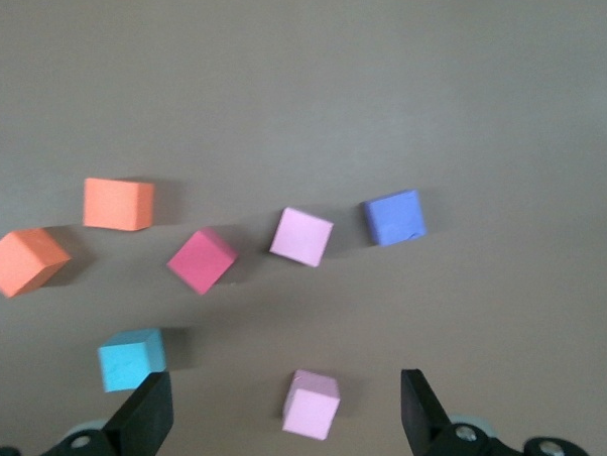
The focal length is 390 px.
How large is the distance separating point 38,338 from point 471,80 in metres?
0.711

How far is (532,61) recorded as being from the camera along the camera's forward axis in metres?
0.532

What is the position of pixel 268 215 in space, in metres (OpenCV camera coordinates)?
(-0.048, -0.018, 0.549)

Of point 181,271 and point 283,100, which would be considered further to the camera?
point 283,100

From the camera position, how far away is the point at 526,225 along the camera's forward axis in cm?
55.4

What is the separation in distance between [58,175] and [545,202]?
686 millimetres

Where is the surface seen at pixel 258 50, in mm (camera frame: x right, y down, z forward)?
(-60, -238, 526)

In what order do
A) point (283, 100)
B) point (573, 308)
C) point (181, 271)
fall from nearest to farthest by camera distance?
point (181, 271) < point (283, 100) < point (573, 308)

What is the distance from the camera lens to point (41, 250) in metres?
0.509

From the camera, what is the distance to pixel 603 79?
1.757 ft

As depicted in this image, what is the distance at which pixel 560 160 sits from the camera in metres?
0.546

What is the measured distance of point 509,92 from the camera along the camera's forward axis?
1.758 ft

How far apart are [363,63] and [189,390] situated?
0.527 meters

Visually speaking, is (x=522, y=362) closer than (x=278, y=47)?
No

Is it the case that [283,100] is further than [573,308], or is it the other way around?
[573,308]

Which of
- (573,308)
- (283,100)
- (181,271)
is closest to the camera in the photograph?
(181,271)

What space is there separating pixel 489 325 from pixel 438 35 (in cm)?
41.9

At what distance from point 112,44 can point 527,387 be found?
77.1cm

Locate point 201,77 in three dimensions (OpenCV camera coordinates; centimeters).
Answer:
(-13.7, -20.3, 52.8)

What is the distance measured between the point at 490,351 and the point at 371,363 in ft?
0.591

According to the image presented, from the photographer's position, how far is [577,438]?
0.588 meters

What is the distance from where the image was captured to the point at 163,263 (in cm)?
55.4

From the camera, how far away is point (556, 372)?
0.577 metres
